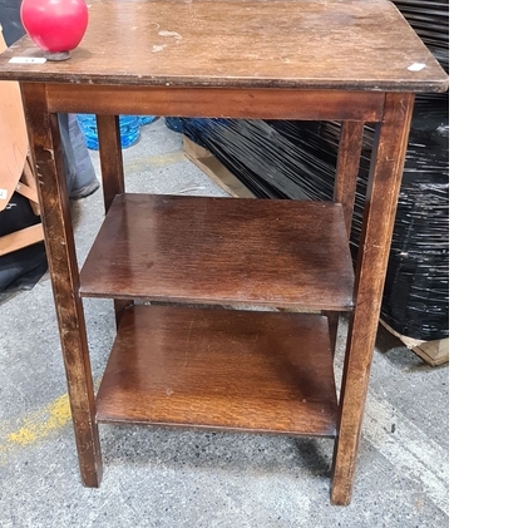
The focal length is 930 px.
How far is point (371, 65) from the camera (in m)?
1.13
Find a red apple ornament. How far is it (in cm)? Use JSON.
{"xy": [54, 19], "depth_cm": 109.4}
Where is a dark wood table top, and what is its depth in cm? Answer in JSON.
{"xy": [240, 47], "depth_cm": 119.7}
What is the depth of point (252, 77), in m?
1.09
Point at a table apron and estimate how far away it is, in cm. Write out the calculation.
Position in the image: (216, 103)
Endpoints: (48, 98), (381, 105)
Apparent size = √((381 - 48)² + (105 - 98)²) = 333 px
Real size ≈ 40.8 cm
Depth = focal length · real size / apparent size = 930 · 40.8 / 333 = 113.9 cm
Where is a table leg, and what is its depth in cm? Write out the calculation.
Position in the image: (371, 285)
Endpoints: (337, 503), (398, 93)
Apparent size = √((398 - 337)² + (503 - 93)²) = 415 px
Real size ≈ 54.2 cm
Depth = focal length · real size / apparent size = 930 · 54.2 / 415 = 121.5 cm
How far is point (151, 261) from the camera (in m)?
1.35
